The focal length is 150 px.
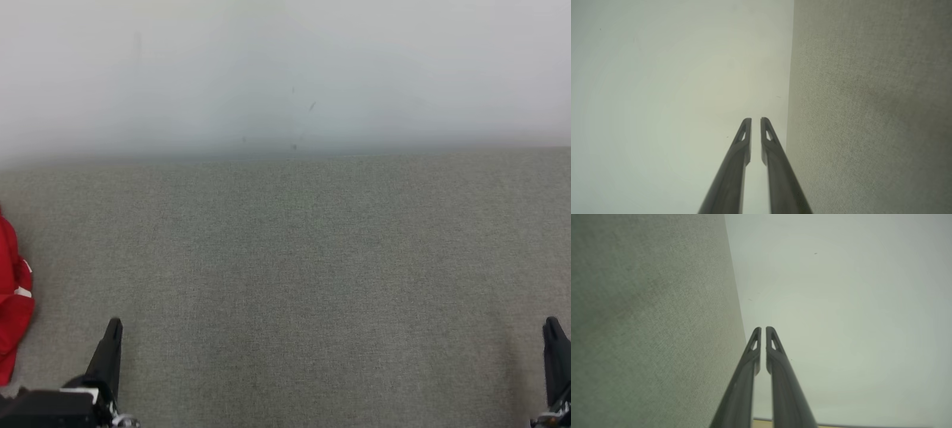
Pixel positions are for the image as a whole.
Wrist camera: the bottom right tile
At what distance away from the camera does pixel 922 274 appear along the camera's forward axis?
41.0cm

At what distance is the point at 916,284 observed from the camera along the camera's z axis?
0.438m

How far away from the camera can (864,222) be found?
15.40 inches

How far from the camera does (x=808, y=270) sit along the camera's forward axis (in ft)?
1.538

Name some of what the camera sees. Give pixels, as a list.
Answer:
- tan strip (761, 423)

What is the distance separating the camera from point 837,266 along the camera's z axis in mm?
445

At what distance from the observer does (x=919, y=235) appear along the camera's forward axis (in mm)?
374

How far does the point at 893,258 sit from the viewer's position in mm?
417
